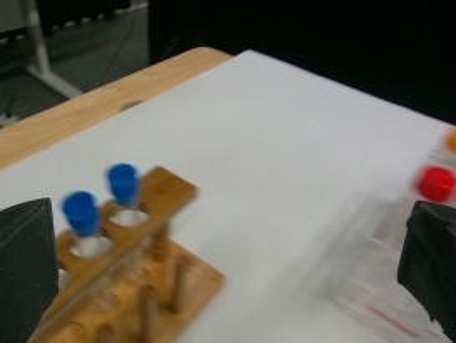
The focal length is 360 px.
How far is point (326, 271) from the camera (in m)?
0.301
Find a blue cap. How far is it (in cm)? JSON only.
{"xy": [79, 208], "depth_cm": 16.7}
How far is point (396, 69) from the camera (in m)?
0.864
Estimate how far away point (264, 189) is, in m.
0.368
